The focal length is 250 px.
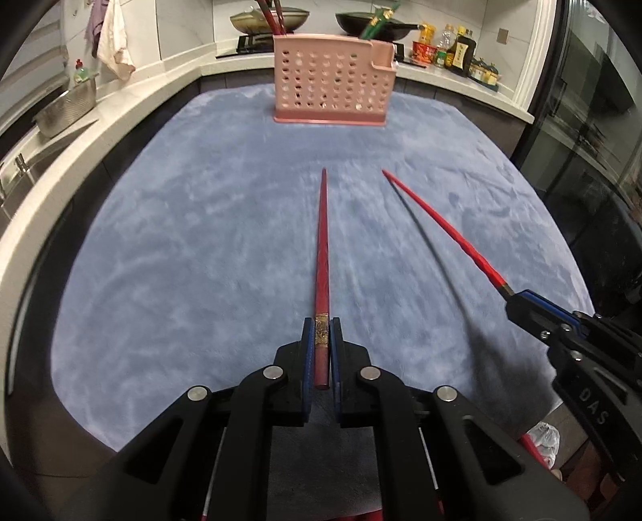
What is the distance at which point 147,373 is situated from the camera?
0.138 metres

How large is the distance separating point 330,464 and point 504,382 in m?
0.150

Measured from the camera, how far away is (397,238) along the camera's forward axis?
0.728 feet

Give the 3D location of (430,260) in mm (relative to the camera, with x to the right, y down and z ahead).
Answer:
(99, 0, 210)

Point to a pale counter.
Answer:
(132, 100)

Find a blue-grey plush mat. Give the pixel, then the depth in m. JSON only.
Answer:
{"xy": [201, 261], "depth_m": 0.196}

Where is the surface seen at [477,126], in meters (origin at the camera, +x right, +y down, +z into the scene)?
(0.633, -0.543, 0.742)

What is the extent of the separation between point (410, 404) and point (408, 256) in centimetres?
16.9

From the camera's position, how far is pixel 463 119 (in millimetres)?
462

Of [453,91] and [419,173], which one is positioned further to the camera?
[453,91]

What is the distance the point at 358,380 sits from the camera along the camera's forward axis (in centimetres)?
7.0

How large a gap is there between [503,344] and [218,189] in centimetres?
32.3

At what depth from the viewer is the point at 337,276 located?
0.642 ft

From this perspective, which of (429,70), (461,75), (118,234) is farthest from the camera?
(461,75)

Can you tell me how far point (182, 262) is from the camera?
19.4 cm

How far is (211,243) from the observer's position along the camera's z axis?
0.677ft

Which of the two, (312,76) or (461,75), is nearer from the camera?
(312,76)

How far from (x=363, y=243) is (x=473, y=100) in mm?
900

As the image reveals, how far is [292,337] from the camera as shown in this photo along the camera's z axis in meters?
0.166
